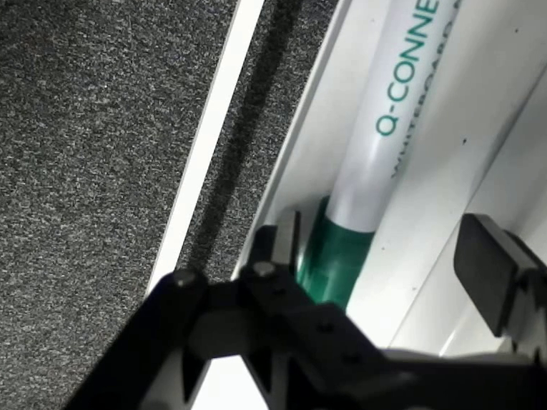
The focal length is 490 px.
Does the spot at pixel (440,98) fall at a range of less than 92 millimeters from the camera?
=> no
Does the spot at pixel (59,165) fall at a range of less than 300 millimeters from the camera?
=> no
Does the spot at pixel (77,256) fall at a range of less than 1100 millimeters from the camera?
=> yes
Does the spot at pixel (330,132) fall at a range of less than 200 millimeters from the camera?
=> yes
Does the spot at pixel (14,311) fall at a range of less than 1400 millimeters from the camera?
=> yes
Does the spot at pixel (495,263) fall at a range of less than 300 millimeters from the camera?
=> yes
